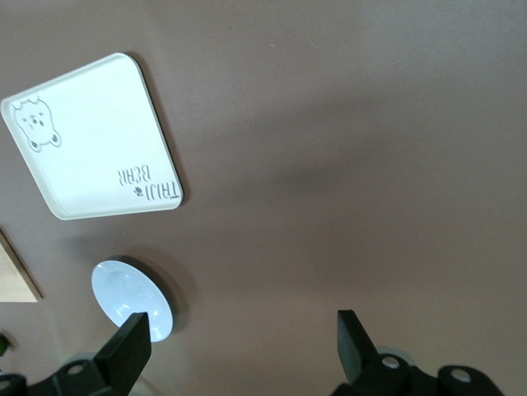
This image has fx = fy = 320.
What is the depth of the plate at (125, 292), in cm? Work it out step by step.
Actual span ≈ 22.1 cm
Edges: (98, 263), (165, 338)
Span in pixels = √((165 − 98)² + (338 − 263)²) = 101 px
Distance from the camera = focal length × actual span / span in pixels = 320 × 22.1 / 101 = 70.0 cm
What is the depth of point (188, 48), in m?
0.45
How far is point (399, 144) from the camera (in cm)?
39.9
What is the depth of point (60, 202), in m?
0.70
